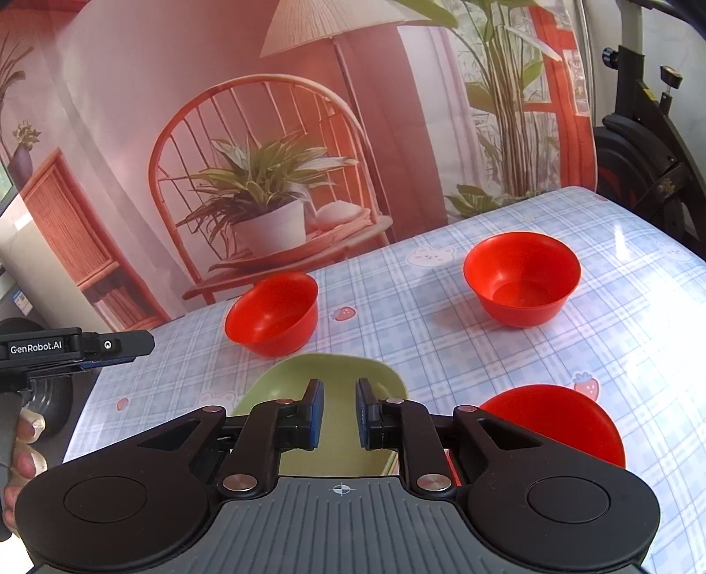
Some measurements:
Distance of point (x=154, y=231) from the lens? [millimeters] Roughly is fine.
578 mm
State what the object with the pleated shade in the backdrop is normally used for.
Lighting a room
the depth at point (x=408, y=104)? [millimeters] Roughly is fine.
481 mm
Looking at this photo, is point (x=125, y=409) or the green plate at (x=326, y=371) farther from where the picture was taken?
point (x=125, y=409)
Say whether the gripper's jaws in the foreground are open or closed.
Open
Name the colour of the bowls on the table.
Red
